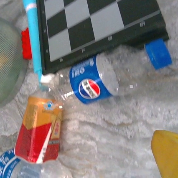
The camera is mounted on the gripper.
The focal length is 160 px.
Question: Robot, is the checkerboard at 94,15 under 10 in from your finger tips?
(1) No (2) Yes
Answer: (2)

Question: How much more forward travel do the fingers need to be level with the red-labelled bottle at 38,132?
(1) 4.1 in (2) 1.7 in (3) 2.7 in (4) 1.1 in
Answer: (1)

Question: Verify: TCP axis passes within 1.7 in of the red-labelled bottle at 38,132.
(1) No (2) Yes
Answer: (1)

